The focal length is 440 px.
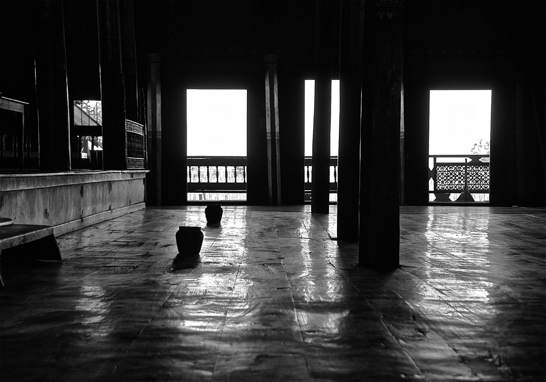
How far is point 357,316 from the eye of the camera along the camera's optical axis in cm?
221

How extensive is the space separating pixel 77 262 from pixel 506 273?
3329mm

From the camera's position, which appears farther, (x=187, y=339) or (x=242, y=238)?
(x=242, y=238)

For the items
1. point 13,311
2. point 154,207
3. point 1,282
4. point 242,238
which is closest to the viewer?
point 13,311

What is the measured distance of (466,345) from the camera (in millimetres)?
1831

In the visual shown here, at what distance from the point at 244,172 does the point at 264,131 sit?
1.88m

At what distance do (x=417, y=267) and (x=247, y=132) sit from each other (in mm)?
7373

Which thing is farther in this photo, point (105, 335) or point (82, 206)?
point (82, 206)

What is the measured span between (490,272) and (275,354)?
7.36ft

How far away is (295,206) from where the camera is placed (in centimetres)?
972

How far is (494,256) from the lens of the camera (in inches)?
154

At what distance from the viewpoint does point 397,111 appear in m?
3.32

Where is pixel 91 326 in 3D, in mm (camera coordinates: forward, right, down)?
(2041, -853, 635)

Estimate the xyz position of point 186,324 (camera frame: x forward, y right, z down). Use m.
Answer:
(2.07, -0.41, 0.64)

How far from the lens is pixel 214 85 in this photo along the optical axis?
33.8ft

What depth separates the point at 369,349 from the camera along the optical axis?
5.87 ft

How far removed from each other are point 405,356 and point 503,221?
5869mm

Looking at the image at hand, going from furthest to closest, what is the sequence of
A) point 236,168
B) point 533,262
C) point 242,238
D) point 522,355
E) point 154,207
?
point 236,168 → point 154,207 → point 242,238 → point 533,262 → point 522,355

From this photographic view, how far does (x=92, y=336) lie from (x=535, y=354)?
1859 mm

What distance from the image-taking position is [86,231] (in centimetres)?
540

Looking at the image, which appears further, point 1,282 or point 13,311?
point 1,282

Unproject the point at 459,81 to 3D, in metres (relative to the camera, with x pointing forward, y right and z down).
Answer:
(10.47, 4.50, -2.64)

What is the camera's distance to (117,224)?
20.2 feet
